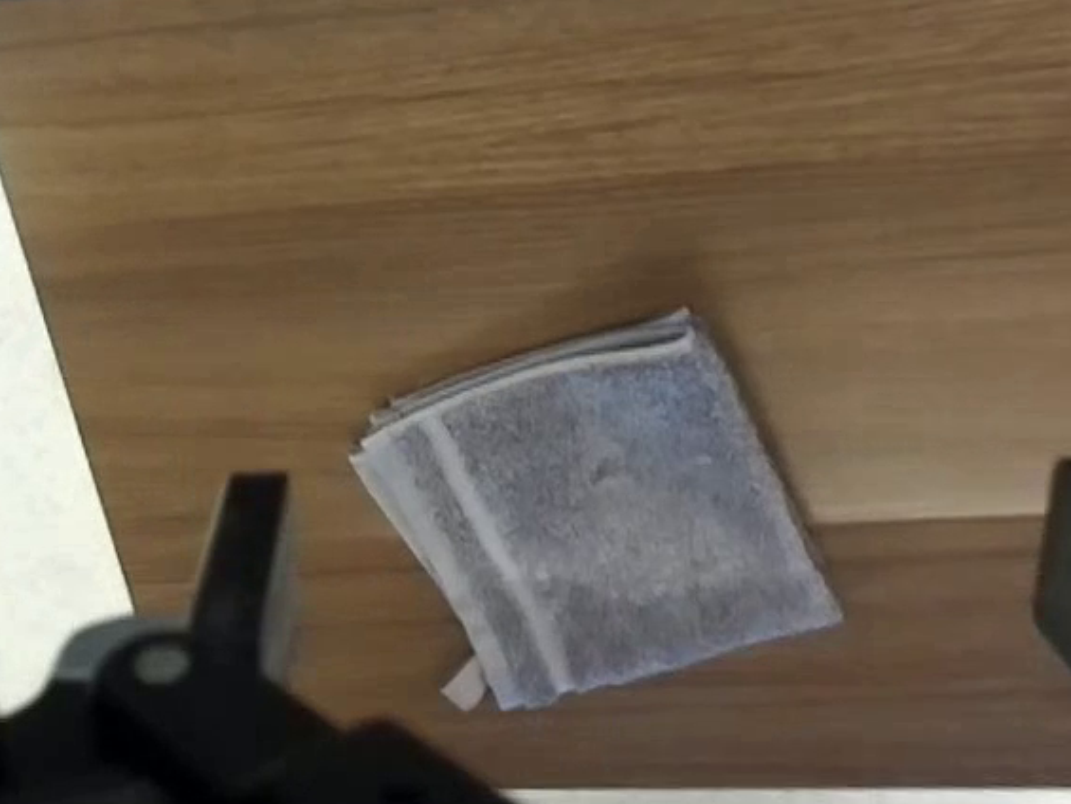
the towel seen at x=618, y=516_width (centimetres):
16.4
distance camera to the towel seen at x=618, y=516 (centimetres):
61.0
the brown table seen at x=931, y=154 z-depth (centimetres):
54.7
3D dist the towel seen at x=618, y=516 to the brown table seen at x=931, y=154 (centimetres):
19.9
